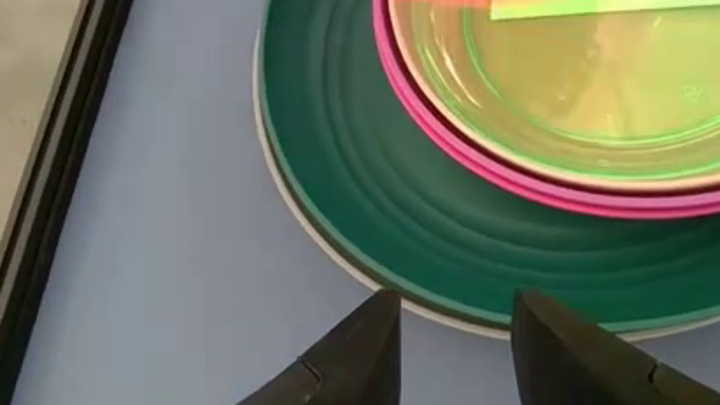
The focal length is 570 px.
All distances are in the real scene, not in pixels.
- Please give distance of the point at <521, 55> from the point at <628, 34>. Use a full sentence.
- The point at <521, 55> and the point at <628, 34> are 3.8 centimeters apart.
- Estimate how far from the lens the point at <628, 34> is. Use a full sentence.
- The point at <628, 34> has a depth from the camera of 19.6 centimeters.
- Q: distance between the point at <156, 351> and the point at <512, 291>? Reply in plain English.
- Straight-line distance, the point at <156, 351> to the point at <512, 291>: 17.4 centimeters.
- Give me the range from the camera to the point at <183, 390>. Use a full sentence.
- The distance from the camera to the point at <183, 390> is 26.1 centimeters.
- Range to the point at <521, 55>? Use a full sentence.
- The depth of the point at <521, 55> is 20.5 centimeters.
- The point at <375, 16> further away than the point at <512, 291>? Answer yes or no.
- yes
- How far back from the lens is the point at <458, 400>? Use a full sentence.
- In camera coordinates, the point at <458, 400> has a depth of 21.3 centimeters.
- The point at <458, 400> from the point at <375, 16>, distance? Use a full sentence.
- The point at <375, 16> lies at a distance from the point at <458, 400> of about 15.1 centimeters.
